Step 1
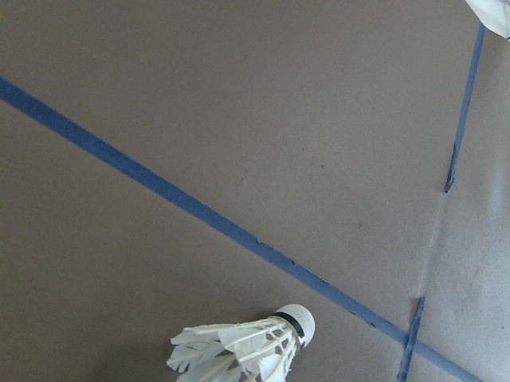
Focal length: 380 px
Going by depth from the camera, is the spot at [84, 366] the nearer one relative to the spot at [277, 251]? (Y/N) Y.
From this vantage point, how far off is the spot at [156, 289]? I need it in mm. 211
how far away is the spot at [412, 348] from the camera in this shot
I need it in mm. 319
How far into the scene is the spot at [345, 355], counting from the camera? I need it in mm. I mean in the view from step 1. 276
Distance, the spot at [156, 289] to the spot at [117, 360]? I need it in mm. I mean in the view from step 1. 41
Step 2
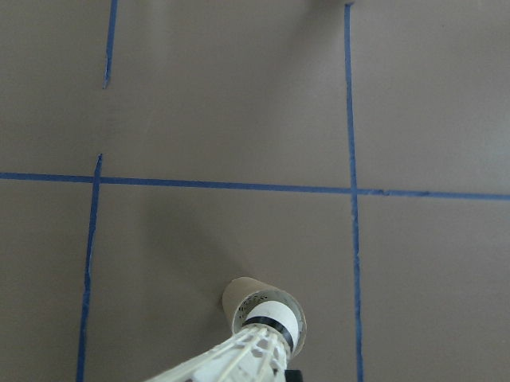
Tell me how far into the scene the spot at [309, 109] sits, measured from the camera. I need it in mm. 522
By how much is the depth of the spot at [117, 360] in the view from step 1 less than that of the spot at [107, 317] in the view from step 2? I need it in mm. 274
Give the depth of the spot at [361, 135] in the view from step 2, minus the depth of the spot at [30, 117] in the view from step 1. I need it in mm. 340
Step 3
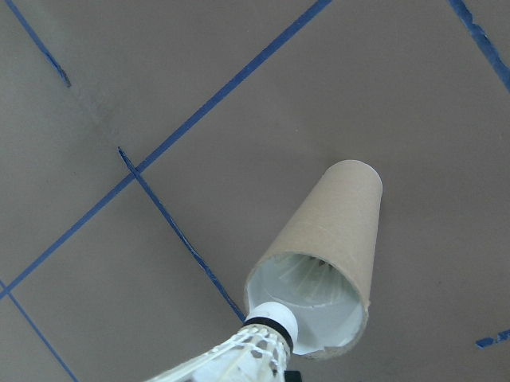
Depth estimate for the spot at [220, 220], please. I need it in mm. 466
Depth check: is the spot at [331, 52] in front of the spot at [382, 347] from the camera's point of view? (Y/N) Y.
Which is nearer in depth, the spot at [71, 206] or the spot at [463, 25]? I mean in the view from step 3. spot at [463, 25]
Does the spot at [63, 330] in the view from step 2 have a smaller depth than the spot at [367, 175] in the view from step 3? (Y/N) N.
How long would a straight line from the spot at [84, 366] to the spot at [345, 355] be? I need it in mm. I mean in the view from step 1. 179
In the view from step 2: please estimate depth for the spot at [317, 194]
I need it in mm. 507
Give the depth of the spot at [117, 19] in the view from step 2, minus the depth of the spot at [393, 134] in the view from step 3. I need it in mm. 148
